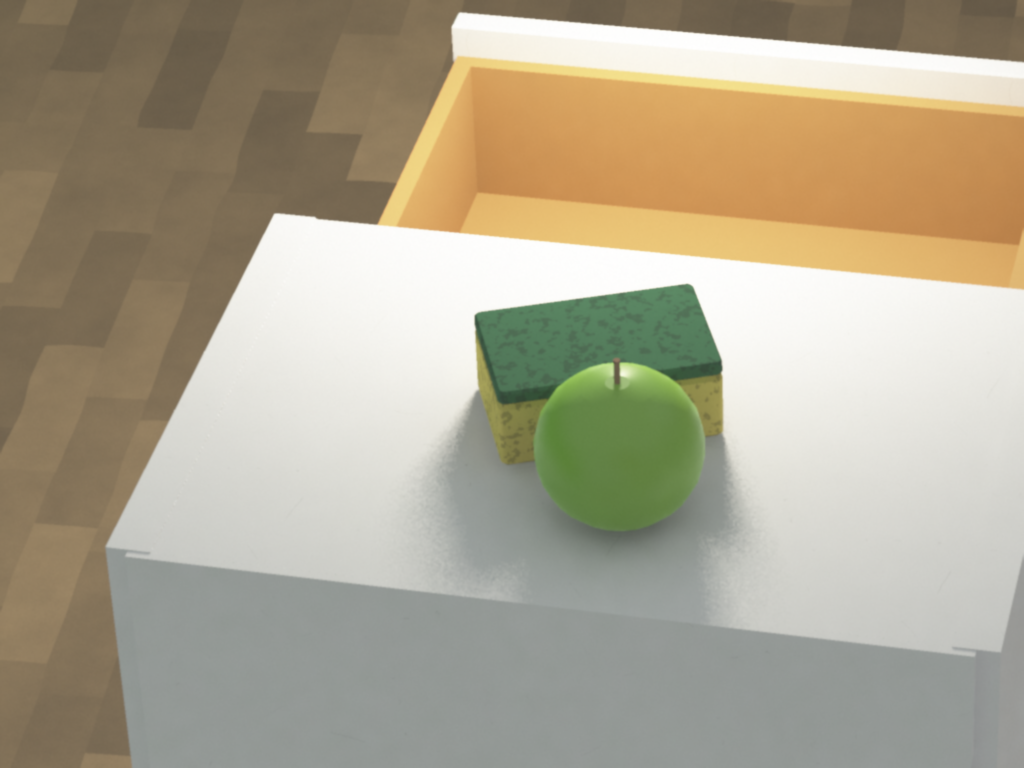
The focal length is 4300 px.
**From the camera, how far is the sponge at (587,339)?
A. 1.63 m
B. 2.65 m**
A

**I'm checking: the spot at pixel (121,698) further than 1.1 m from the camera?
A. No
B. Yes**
B

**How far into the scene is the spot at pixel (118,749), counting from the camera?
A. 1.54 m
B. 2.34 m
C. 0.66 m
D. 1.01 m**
B

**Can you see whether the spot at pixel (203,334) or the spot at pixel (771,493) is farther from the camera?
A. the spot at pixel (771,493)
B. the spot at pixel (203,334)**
B

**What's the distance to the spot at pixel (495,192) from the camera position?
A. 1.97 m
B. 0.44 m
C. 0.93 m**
A

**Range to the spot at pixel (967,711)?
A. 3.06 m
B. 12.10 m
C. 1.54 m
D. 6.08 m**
C

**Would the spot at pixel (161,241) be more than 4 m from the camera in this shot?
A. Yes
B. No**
B

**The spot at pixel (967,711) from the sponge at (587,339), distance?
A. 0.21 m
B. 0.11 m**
A

